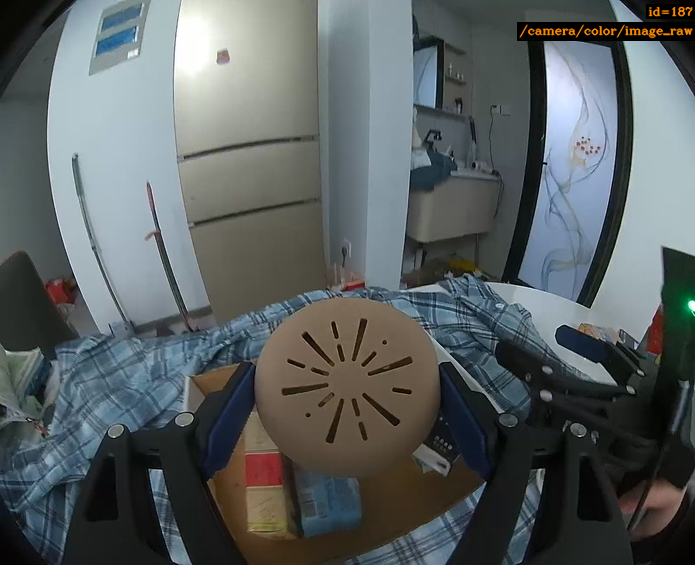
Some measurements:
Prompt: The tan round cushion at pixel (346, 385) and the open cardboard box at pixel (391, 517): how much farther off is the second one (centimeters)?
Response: Approximately 4.0 cm.

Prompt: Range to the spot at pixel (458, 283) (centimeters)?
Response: Approximately 42.0 cm.

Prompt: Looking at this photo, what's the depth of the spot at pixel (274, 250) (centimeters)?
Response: Approximately 101.4 cm.

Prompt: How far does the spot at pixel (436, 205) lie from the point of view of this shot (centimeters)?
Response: Approximately 132.9 cm.

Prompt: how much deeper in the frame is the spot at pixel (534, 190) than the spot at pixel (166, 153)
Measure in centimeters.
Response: Approximately 45.0 cm.

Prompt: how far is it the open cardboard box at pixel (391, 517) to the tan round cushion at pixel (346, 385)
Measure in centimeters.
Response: Approximately 13.8 cm.

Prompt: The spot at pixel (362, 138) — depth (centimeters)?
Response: Approximately 107.5 cm.

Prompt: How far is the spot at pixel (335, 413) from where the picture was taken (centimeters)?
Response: Approximately 9.7 cm.

